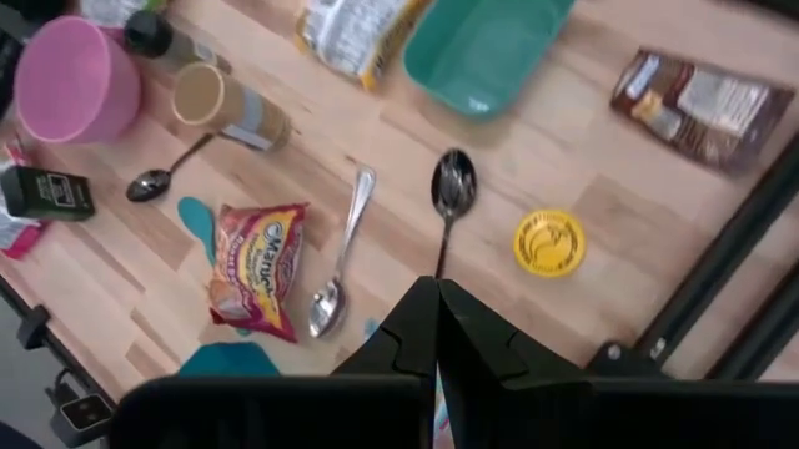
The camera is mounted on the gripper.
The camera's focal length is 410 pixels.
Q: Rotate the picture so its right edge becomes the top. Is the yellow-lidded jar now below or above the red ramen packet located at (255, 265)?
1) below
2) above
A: 2
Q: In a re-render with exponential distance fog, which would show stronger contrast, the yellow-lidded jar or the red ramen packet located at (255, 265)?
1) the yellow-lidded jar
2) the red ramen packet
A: 1
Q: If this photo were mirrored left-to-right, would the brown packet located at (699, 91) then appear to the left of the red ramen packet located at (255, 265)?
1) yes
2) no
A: 1
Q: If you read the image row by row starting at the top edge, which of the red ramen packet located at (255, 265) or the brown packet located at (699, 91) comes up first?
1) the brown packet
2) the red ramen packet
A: 1
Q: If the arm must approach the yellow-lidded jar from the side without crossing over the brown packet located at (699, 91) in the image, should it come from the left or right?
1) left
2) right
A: 1
